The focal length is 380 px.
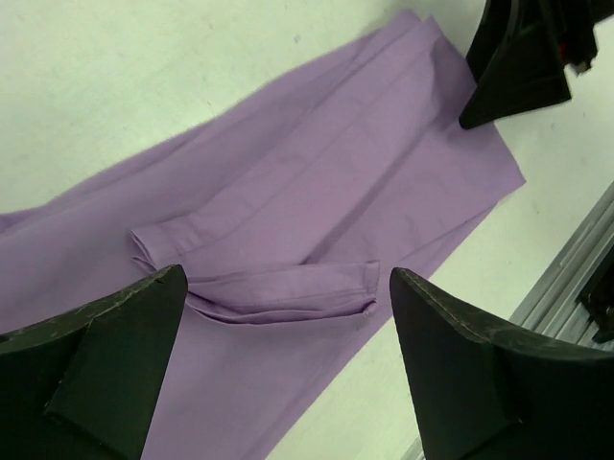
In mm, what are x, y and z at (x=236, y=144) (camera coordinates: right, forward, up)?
(-50, 299, 71)

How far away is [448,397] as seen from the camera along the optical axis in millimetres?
91

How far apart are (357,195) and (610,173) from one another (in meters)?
0.328

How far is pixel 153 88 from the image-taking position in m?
0.281

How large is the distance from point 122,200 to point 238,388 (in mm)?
168

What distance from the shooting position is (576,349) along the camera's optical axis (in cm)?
7.0

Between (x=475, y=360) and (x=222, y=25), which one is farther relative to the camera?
(x=222, y=25)

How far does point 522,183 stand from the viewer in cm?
39.0

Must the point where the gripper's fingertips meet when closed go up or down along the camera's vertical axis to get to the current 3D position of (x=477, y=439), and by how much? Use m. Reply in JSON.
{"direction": "down", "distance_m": 0.026}

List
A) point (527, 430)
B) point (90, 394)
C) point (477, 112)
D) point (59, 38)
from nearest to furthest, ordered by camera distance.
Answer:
point (527, 430), point (90, 394), point (59, 38), point (477, 112)

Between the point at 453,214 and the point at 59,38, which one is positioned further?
the point at 453,214

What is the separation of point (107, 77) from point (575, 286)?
0.495m

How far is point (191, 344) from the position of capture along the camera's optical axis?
11.21 inches

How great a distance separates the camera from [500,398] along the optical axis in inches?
2.66

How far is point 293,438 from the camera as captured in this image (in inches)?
12.14

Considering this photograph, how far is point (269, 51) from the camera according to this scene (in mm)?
309

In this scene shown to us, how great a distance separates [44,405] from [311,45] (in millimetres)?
322

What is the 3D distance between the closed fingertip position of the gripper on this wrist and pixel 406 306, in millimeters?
48

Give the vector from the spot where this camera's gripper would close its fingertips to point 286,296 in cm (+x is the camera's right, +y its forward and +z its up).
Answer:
(-0.5, 13.3, -3.0)

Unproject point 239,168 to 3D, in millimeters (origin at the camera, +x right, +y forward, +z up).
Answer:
(-48, 299, 52)

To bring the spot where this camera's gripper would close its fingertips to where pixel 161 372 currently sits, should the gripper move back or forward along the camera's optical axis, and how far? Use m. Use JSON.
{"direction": "back", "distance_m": 0.022}

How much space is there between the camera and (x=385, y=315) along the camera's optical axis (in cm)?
33.6

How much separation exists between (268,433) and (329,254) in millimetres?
154

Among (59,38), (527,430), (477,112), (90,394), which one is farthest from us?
(477,112)

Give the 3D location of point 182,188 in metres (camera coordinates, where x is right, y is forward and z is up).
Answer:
(-0.089, 0.285, 0.035)

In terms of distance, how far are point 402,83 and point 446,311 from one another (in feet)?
0.993

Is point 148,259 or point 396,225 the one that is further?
point 396,225
